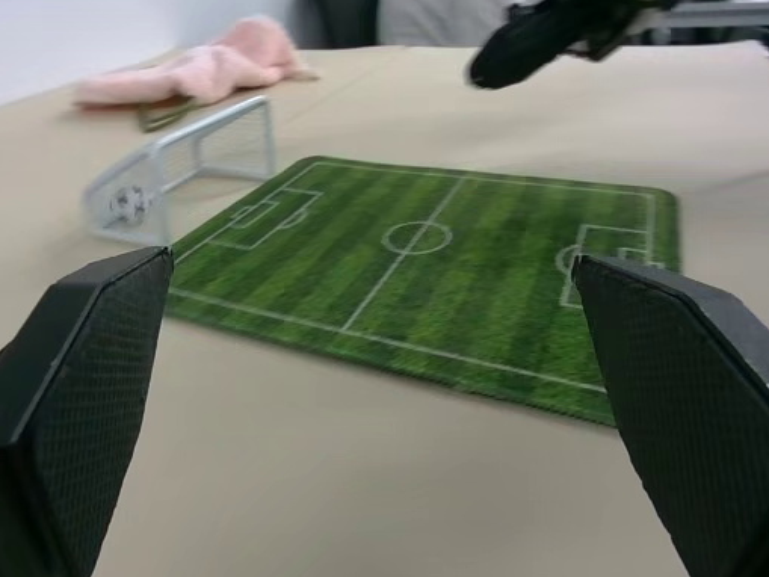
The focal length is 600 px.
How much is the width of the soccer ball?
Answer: 0.020 m
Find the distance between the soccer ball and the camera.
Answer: 0.340 m
